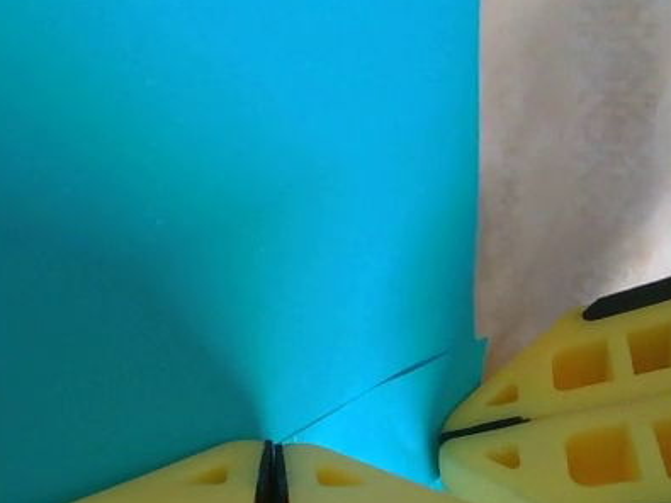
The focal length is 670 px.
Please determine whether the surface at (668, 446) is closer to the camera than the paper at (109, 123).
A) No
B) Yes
A
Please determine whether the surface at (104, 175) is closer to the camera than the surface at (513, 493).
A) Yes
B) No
A
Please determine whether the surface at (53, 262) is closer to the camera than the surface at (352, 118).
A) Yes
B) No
A
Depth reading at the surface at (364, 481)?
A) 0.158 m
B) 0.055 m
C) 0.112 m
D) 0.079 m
D
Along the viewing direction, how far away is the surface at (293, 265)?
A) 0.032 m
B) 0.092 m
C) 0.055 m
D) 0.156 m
B
